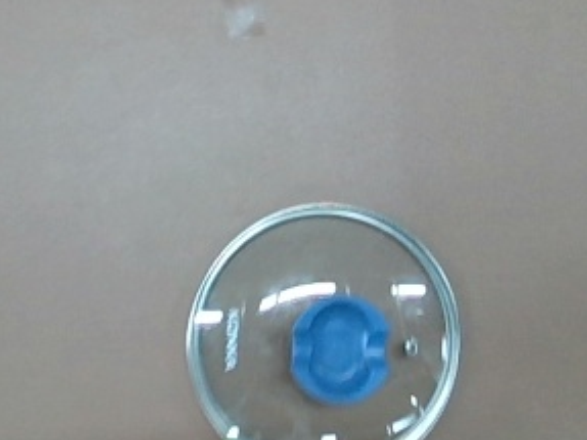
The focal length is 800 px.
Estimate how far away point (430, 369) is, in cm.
50.4
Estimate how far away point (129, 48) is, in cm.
50.0
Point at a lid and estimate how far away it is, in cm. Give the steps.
Location: (322, 344)
Endpoints: (187, 343), (459, 343)
Apparent size = 459 − 187 = 272 px
Actual size ≈ 17.2 cm
Depth = focal length × actual size ÷ apparent size = 800 × 17.2 ÷ 272 = 50.6 cm
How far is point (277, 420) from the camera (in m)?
0.499
